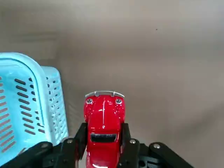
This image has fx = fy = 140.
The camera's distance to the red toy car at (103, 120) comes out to 12.9 centimetres.
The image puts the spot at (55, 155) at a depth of 9.1 centimetres.
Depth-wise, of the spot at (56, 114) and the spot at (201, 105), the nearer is the spot at (56, 114).
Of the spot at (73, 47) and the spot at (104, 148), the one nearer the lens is the spot at (104, 148).
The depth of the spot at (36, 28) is 40.1 centimetres.
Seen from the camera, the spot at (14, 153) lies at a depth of 42.0 centimetres.
